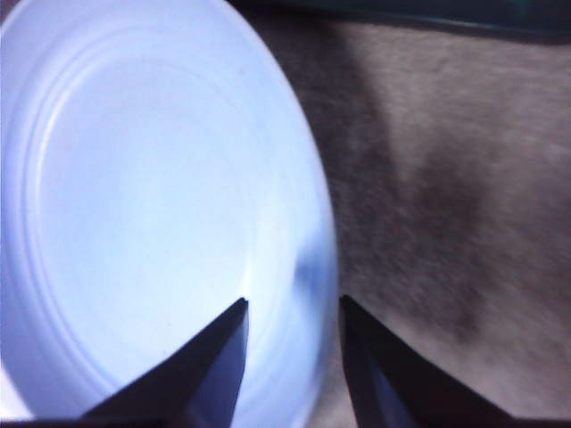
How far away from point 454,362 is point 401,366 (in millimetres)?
45

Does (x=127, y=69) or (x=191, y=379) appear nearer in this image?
(x=191, y=379)

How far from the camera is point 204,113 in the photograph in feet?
0.49

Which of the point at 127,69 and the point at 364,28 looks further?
the point at 127,69

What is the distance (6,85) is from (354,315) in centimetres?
17.8

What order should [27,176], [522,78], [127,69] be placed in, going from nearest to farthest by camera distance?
[522,78], [127,69], [27,176]

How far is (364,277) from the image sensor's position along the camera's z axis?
0.13 meters

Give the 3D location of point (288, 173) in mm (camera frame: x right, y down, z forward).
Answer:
(-2, -13, 135)

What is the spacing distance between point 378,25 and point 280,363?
0.375 ft

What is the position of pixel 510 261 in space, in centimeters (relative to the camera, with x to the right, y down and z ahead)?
(5.8, 1.3, 10.8)

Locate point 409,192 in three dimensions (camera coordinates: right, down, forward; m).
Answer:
(0.034, -0.006, 0.119)

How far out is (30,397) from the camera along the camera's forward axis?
18.2 cm

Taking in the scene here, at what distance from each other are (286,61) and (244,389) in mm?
119

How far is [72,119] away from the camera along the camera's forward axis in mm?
182

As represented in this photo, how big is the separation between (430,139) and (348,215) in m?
0.03

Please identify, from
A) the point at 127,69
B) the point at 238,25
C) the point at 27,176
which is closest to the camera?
the point at 238,25

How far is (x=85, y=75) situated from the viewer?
174mm

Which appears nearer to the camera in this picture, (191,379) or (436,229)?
(191,379)

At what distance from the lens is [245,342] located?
11.2 cm

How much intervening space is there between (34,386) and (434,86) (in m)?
0.21

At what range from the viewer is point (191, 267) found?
0.16 metres

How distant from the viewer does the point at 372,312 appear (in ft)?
0.42

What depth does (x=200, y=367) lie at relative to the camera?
8.1 cm
